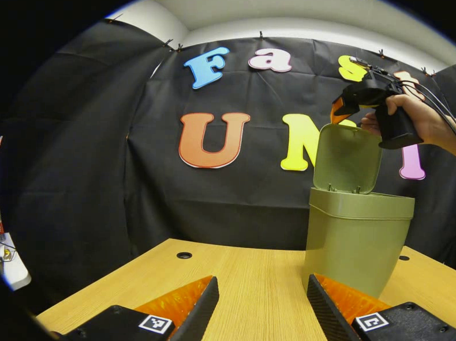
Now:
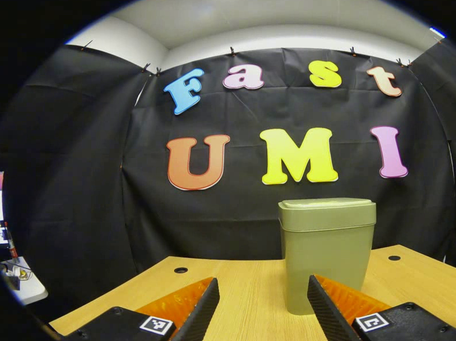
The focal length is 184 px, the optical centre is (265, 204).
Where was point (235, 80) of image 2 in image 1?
[262, 61]
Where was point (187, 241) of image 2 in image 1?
[191, 223]
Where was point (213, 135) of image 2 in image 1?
[232, 113]
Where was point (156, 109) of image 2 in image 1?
[173, 82]
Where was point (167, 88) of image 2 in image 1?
[188, 63]
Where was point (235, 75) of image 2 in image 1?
[262, 57]
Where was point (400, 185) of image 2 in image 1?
[415, 188]
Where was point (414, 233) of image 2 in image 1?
[420, 237]
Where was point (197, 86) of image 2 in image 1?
[220, 63]
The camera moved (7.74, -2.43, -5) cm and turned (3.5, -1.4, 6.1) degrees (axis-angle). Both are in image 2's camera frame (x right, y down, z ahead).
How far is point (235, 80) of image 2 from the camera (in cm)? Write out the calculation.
Match in image 1: (262, 61)
Lens distortion: too large to triangulate
Estimated depth ≈ 78.5 cm
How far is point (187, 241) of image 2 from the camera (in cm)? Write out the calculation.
Match in image 1: (191, 223)
Lens distortion: too large to triangulate
Estimated depth ≈ 73.8 cm
